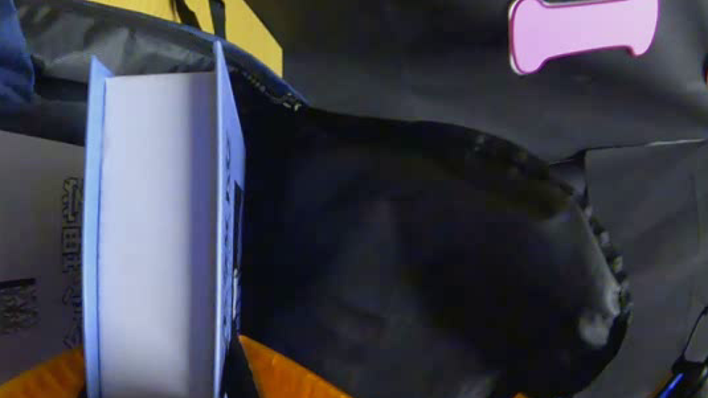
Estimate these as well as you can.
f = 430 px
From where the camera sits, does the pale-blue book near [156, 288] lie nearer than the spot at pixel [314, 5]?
yes

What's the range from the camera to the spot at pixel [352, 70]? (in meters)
0.653 meters

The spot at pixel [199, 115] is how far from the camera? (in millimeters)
100 millimeters

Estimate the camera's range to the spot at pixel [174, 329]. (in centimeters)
9.7 centimeters

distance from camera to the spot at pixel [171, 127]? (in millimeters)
98 millimeters

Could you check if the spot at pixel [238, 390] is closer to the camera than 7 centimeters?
no

